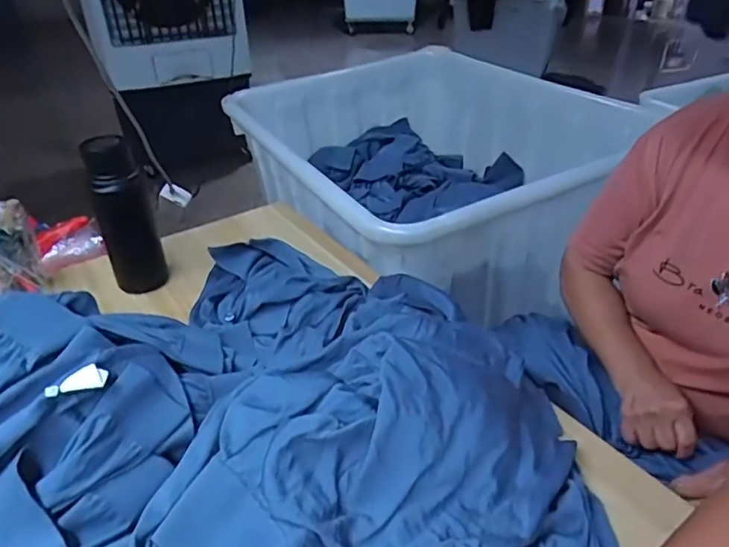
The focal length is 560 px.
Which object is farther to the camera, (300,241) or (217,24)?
(217,24)

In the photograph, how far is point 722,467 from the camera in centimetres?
56.8

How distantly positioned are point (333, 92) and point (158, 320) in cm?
106.4

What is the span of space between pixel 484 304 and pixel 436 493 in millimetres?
610

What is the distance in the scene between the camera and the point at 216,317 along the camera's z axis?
798 millimetres

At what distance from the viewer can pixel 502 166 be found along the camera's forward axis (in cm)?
156.6

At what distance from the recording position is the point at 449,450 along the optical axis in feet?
1.73

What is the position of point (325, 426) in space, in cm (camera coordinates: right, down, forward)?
(-3.6, 14.1, 51.1)

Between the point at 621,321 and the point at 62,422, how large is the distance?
665 millimetres

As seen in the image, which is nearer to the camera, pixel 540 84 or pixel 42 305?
pixel 42 305

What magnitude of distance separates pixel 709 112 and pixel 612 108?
28.19 inches

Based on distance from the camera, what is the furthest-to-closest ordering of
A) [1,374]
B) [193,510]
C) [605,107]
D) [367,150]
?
[367,150] → [605,107] → [1,374] → [193,510]

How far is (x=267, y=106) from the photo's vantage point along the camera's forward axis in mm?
1488

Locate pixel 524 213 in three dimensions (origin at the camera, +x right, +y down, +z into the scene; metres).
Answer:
(0.281, -0.105, 0.978)

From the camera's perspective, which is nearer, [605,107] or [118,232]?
[118,232]

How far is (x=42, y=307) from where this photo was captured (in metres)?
0.60

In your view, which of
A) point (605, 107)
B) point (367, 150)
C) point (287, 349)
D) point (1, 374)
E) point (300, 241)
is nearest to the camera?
point (1, 374)

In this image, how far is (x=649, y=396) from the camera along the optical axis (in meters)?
0.64

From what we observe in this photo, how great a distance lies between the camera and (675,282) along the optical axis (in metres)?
0.65

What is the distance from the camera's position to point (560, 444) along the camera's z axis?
1.966 feet

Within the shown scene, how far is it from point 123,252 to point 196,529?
0.51m

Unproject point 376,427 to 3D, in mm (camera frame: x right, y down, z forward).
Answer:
(11, 142, 512)

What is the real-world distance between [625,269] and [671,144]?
6.36 inches
